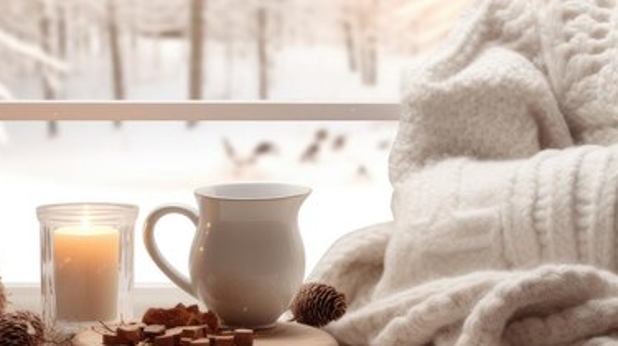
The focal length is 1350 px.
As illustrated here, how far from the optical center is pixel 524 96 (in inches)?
61.4

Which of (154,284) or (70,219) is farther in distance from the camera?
(154,284)

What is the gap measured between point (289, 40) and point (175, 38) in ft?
0.87

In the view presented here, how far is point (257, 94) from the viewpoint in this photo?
2.90 metres

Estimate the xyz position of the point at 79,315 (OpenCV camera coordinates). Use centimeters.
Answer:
(-26, 16, 154)

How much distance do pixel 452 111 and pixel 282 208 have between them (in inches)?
9.6

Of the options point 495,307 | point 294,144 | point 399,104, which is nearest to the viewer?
point 495,307

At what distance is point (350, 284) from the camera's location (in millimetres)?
1614

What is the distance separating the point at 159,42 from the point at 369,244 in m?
1.54

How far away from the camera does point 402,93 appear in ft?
5.36

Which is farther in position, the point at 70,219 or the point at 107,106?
the point at 107,106

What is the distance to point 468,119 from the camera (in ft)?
5.19

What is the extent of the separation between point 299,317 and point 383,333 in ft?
0.44

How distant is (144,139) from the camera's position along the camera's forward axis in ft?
9.45

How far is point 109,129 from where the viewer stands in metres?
2.92

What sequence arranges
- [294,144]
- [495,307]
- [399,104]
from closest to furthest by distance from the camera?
[495,307] < [399,104] < [294,144]

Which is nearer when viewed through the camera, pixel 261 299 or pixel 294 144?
pixel 261 299

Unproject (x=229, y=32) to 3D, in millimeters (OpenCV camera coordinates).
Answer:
(-175, -313, 2987)

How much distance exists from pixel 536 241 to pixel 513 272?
46 millimetres

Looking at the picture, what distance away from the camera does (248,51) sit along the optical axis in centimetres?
293

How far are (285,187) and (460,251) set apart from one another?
0.72ft

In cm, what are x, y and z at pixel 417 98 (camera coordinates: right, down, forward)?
(13, -9, 160)

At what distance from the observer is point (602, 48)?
1584 mm
